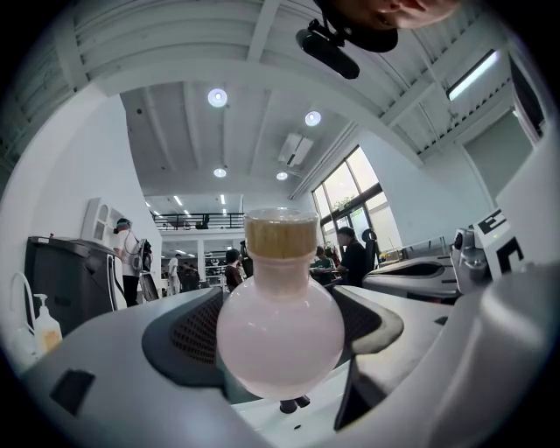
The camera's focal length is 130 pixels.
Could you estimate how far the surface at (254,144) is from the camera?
approx. 17.5 ft
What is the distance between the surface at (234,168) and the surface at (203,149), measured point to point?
approx. 5.8 ft
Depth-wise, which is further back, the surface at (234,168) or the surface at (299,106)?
the surface at (234,168)
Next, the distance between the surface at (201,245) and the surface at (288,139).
approx. 18.5 ft
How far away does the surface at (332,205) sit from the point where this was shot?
approx. 18.6 ft
